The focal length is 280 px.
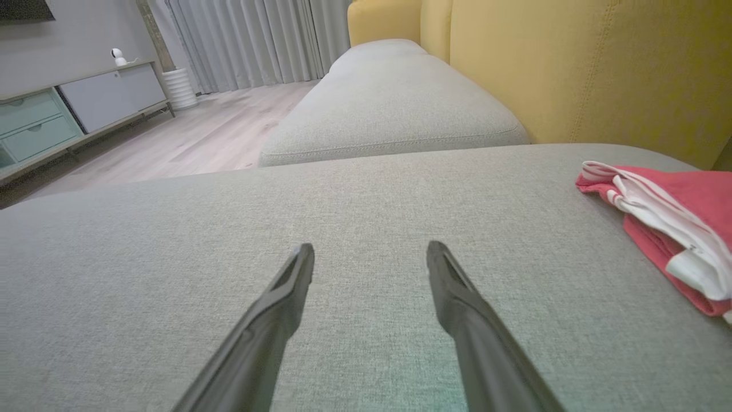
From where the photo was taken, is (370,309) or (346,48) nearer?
(370,309)

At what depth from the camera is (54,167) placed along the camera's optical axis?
185.6 centimetres

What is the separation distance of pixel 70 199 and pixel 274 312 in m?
0.52

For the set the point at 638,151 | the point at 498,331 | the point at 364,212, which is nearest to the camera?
the point at 498,331

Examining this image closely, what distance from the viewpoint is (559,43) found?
458 millimetres

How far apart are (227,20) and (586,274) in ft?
13.30

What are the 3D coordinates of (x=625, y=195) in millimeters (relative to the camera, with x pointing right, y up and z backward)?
(189, 24, -200)

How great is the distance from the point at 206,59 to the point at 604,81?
403.6 cm

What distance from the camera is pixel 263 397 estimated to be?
0.211ft

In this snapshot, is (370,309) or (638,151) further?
(638,151)

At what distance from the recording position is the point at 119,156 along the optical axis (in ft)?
6.06

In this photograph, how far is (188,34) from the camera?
10.161 ft

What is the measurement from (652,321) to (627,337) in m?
0.02

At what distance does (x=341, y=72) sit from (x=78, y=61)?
2.35 metres

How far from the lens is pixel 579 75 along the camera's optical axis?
433 mm

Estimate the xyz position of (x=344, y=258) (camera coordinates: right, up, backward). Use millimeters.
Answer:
(-16, -22, -206)

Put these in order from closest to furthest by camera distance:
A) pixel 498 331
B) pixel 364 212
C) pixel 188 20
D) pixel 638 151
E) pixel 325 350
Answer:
1. pixel 498 331
2. pixel 325 350
3. pixel 364 212
4. pixel 638 151
5. pixel 188 20

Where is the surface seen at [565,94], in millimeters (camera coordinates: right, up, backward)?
(335, 226, -463)

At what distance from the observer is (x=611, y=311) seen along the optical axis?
0.15m

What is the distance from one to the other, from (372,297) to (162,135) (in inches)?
103.35

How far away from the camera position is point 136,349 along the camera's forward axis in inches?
6.58

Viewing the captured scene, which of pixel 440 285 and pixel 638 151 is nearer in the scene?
pixel 440 285

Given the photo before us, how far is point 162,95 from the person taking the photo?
2.49 meters
